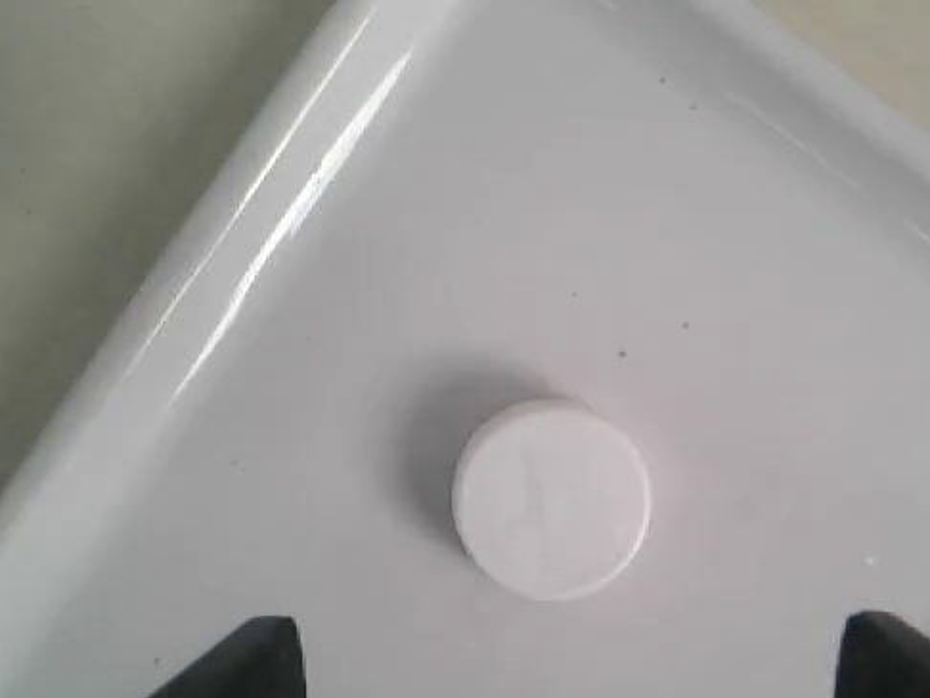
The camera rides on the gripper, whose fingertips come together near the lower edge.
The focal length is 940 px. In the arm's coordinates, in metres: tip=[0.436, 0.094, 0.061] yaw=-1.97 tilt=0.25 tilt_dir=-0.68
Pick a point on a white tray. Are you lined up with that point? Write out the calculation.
White tray: at (632, 209)
Where the gripper would land: (543, 556)
Gap right in the picture ≈ 0.018 m
Gap up in the picture ≈ 0.068 m
Picture right, in the arm's axes = (cos(yaw), sin(yaw)) = (cos(-1.97), sin(-1.97)) = (-0.389, -0.921)
Picture up, in the arm's axes = (-sin(yaw), cos(yaw)) = (0.921, -0.389)
Move = gap right * picture right + gap up * picture up = 0.018 * (-0.389, -0.921) + 0.068 * (0.921, -0.389) = (0.056, -0.043) m
New position = tip + move = (0.436, 0.094) + (0.056, -0.043) = (0.492, 0.051) m
Length of the move = sqrt(0.056^2 + (-0.043)^2) = 0.071 m
Lined up (within 0.02 m)? 0.071 >= 0.02, so no
